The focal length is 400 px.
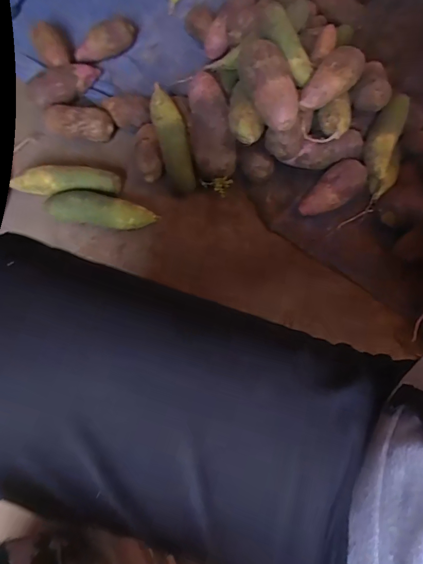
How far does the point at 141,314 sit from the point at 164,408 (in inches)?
2.04

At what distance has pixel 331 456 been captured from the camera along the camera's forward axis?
0.819 feet

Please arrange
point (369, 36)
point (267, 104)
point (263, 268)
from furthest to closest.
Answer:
point (369, 36)
point (263, 268)
point (267, 104)

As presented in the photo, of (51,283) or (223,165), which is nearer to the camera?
(51,283)

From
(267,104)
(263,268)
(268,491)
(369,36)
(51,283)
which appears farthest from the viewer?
(369,36)

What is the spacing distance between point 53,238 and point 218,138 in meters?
0.36

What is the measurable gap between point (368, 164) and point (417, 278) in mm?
227

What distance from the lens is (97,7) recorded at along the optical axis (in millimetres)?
1048

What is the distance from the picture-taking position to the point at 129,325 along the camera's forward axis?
0.703 ft

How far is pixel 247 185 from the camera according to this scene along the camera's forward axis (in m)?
0.78

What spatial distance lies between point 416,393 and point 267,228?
528 millimetres

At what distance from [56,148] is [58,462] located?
0.77 meters

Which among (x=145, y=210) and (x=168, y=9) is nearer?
(x=145, y=210)

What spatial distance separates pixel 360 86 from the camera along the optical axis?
743 millimetres

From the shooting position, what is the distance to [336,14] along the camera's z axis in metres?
0.97

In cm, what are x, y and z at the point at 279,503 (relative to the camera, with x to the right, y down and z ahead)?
(4.1, 13.3, 24.2)

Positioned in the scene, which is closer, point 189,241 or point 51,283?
point 51,283

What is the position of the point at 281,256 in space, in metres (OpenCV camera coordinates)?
(0.128, -0.048, 0.739)

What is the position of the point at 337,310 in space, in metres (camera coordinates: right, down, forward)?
(0.217, 0.049, 0.693)

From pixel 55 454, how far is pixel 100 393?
36 mm

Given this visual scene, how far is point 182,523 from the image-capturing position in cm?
23.7

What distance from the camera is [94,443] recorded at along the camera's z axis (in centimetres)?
19.8

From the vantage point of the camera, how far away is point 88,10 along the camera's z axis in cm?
105.3
